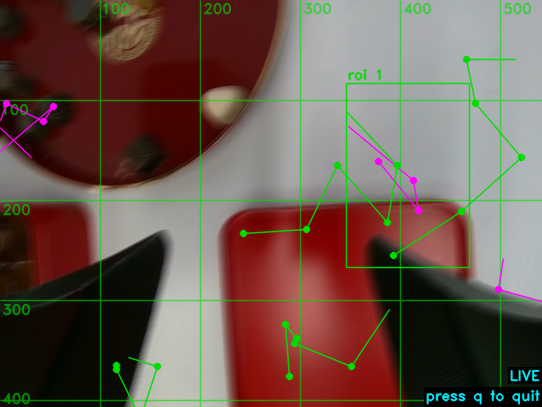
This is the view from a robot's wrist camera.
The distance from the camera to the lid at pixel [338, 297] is 26.0 cm.
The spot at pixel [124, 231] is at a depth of 29.9 cm.
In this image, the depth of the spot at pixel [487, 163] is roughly 23.9 cm.
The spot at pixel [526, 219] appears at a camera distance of 23.5 cm.
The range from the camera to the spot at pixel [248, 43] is 26.6 cm.
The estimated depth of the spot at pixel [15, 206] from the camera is 25.4 cm.
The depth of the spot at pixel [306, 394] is 26.6 cm.
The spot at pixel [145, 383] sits 29.8 cm from the camera.
